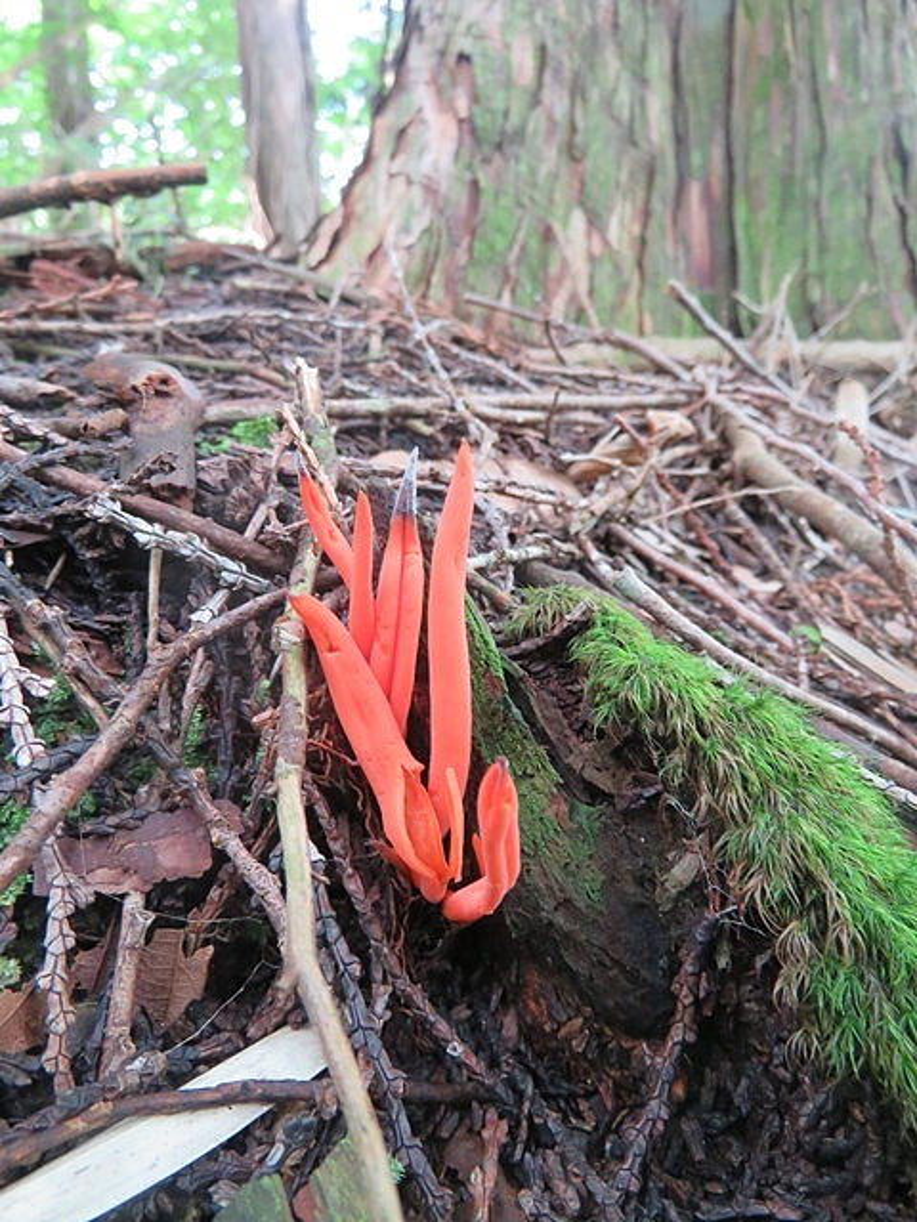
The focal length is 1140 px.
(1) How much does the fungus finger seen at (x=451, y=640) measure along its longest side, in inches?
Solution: roughly 3.5 in
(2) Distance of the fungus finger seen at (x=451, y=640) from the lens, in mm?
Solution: roughly 258 mm
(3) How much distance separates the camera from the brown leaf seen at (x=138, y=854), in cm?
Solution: roughly 27.4 cm
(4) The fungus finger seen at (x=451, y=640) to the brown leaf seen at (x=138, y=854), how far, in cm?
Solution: roughly 9.3 cm
